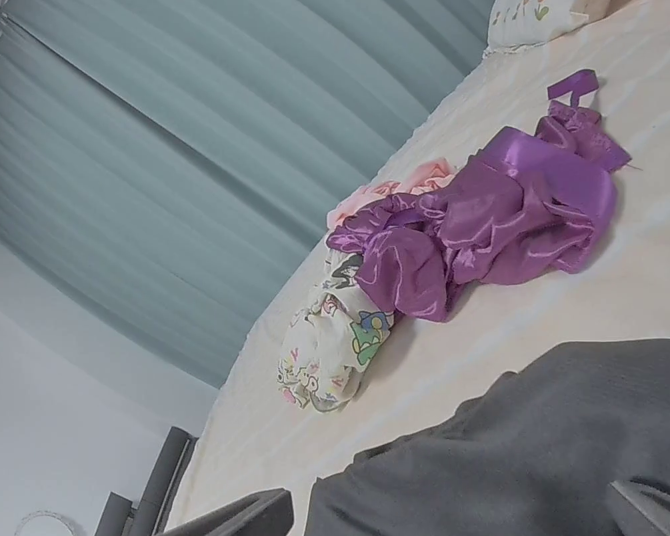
- The point at x=608, y=479 — depth?
(A) 73 millimetres
(B) 38 millimetres
- (A) 73 millimetres
- What's the spatial distance between the point at x=551, y=377 and the point at x=531, y=319?
(A) 48 millimetres
(B) 31 millimetres
(C) 73 millimetres
- (C) 73 millimetres
- Hey, which is nearer the camera, the point at x=633, y=288 or the point at x=275, y=222?
(A) the point at x=633, y=288
(B) the point at x=275, y=222
- (A) the point at x=633, y=288
- Estimate the distance between the camera and the point at x=232, y=334.
(A) 2436 millimetres
(B) 5073 millimetres
- (A) 2436 millimetres
